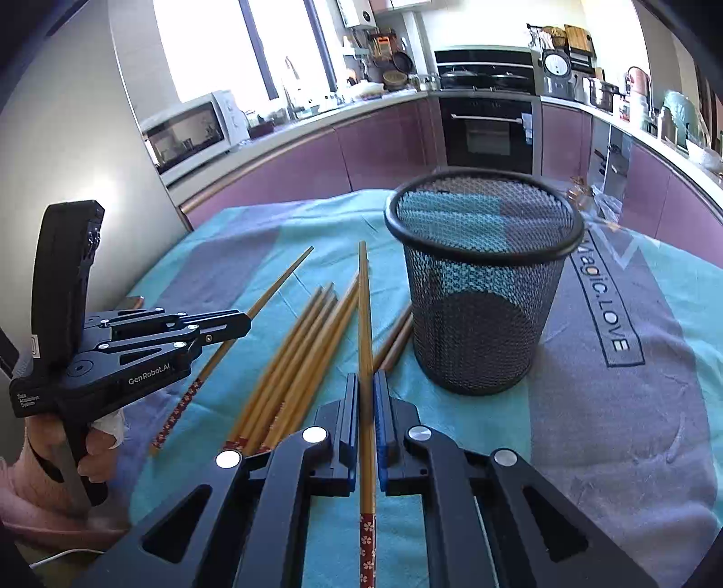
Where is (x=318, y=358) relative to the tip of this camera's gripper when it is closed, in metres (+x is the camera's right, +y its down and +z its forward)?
(-0.029, -0.009, 0.038)

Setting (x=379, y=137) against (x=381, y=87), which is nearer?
(x=379, y=137)

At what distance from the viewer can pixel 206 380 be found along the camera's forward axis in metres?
0.181

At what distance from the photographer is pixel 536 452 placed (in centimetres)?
10.4

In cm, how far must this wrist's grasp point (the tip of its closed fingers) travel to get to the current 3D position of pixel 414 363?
4.2

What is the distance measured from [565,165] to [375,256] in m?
2.125

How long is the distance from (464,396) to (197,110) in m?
0.973

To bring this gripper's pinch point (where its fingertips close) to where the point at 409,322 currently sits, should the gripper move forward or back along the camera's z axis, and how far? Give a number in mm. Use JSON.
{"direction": "forward", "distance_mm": 46}

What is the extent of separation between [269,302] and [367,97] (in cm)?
185.7

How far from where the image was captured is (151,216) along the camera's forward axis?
0.385 metres

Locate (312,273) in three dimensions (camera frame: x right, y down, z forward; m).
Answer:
(-0.046, -0.035, 0.241)

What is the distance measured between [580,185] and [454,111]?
106.0 centimetres

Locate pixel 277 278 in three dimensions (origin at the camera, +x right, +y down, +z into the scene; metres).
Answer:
(-0.081, -0.032, 0.249)

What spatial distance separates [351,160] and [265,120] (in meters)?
0.576

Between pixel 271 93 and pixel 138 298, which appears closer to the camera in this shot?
pixel 138 298

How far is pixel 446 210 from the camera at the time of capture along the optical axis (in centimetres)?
12.7

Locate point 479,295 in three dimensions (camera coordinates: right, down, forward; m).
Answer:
(0.040, -0.006, 0.090)

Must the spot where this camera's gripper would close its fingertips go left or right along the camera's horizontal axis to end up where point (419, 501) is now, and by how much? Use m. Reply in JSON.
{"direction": "right", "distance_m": 0.024}

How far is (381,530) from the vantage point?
0.098 metres

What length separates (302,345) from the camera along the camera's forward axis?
0.173 meters

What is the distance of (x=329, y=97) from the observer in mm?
1529

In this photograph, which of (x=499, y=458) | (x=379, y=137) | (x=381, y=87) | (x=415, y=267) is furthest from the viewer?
(x=381, y=87)

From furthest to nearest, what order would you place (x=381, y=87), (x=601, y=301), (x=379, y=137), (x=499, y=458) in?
(x=381, y=87), (x=379, y=137), (x=601, y=301), (x=499, y=458)

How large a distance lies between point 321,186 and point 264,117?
2.220ft

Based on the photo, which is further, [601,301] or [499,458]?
[601,301]

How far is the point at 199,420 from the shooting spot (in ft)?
0.516

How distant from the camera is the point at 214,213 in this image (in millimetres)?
592
